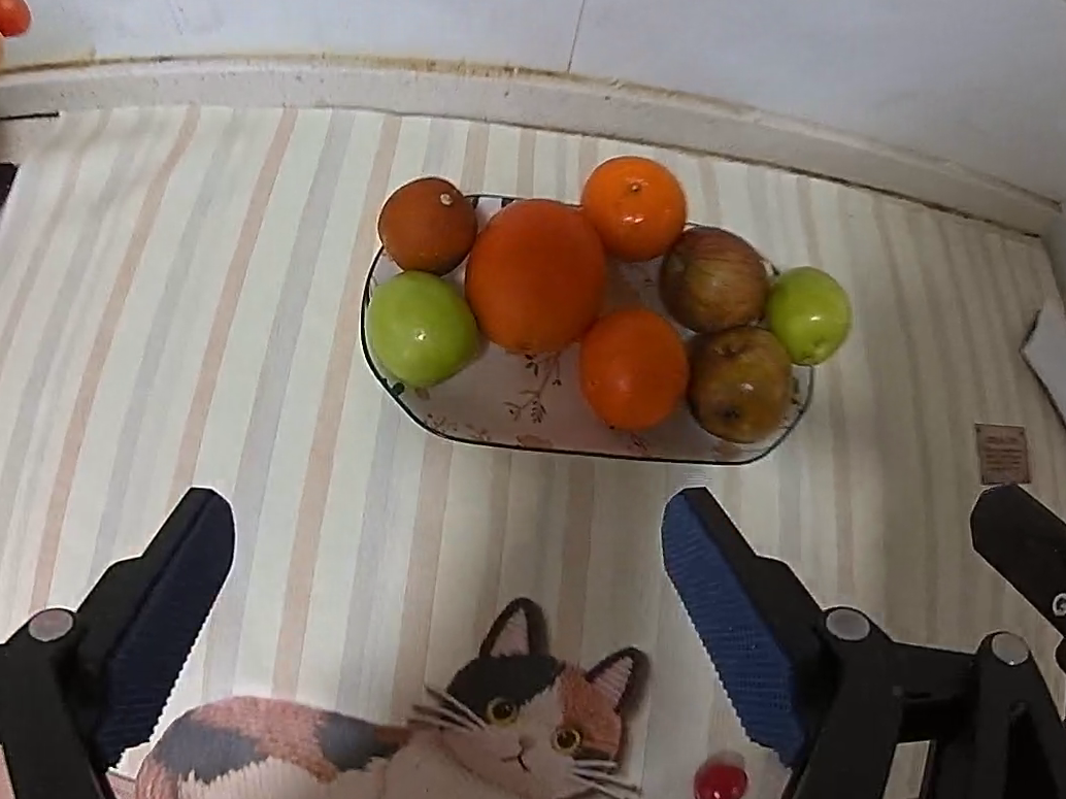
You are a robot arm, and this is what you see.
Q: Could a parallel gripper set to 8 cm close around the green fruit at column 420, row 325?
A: yes
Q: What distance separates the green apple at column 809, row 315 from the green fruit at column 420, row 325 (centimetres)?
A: About 22.0 cm apart.
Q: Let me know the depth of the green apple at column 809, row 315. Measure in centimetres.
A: About 31.7 cm.
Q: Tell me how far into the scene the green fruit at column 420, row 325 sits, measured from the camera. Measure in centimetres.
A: About 31.8 cm from the camera.
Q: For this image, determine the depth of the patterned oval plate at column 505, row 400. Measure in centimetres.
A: Maybe 35.9 cm.
